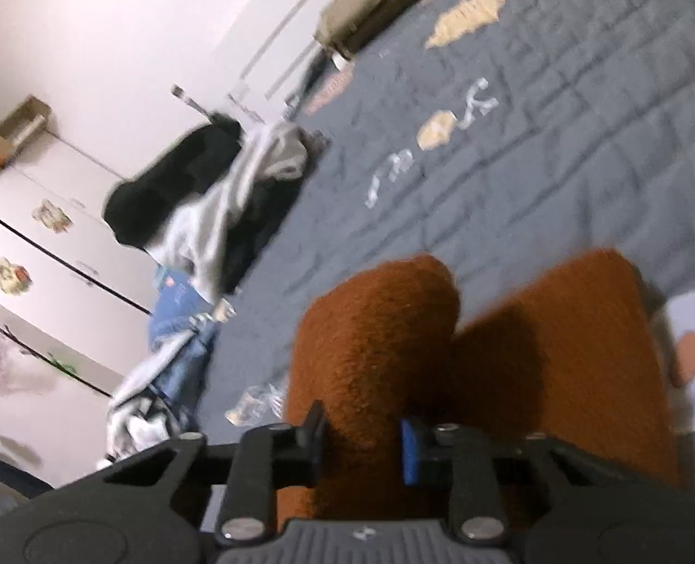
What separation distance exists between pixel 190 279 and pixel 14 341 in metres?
1.651

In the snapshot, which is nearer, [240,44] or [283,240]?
[283,240]

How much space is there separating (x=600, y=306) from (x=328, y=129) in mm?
877

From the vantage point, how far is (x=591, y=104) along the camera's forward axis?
0.259m

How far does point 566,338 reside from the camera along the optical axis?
6.16 inches

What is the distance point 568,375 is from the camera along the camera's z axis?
147 millimetres

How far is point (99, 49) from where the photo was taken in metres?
1.676

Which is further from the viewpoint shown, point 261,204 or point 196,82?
point 196,82

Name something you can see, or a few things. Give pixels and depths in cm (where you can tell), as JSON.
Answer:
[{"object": "grey bed", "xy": [588, 163], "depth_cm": 23.7}, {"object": "rust-brown garment", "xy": [478, 361]}]

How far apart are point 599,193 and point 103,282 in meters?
2.365

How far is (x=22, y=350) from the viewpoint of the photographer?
182.5 cm

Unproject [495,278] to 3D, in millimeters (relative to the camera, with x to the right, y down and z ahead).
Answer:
(99, -4, 264)

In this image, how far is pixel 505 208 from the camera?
0.956ft

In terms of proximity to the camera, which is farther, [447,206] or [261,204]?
[261,204]

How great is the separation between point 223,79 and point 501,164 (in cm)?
191.6

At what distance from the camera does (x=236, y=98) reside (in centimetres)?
187.8

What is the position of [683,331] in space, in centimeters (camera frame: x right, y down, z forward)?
(14.9, 1.9, 13.5)

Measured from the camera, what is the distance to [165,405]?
1.921ft
